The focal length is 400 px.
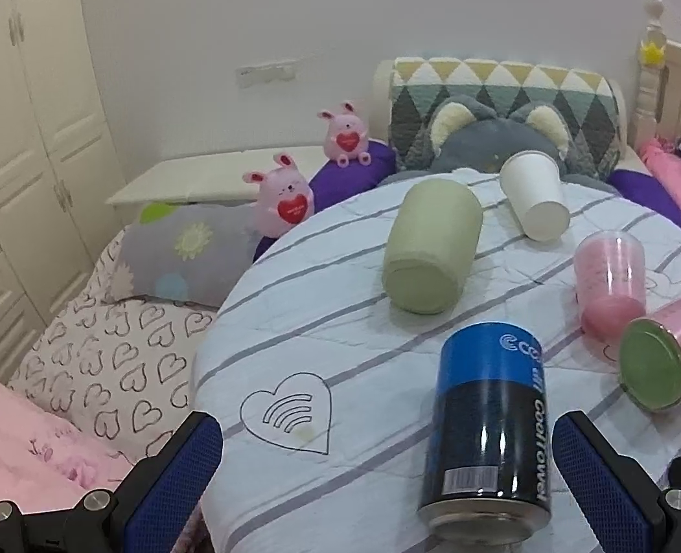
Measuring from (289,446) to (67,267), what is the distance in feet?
6.004

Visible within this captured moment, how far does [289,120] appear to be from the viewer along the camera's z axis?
4.614ft

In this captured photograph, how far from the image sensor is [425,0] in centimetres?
99.2

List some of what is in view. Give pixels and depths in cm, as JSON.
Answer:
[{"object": "white paper cup", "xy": [535, 193], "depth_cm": 35.9}, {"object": "pink cup", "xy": [614, 281], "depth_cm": 24.2}, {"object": "green cup", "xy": [431, 246], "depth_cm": 29.1}]

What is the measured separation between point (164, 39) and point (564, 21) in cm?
146.0

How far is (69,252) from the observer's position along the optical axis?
1554mm

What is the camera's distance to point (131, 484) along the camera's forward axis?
0.072m

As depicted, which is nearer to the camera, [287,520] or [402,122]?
[287,520]

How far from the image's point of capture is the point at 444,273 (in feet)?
0.931

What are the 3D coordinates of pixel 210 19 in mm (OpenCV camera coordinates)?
(-513, -965, 1216)

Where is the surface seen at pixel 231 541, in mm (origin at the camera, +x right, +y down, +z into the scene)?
(-70, 156, 195)

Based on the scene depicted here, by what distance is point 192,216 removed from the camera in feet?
3.750

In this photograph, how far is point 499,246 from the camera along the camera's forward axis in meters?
0.375

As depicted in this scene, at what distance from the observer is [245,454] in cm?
23.1

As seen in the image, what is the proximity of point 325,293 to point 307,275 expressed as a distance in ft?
0.110

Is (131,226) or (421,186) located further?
(131,226)

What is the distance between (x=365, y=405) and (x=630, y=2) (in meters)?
1.330

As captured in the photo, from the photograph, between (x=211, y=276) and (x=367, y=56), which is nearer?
(x=211, y=276)
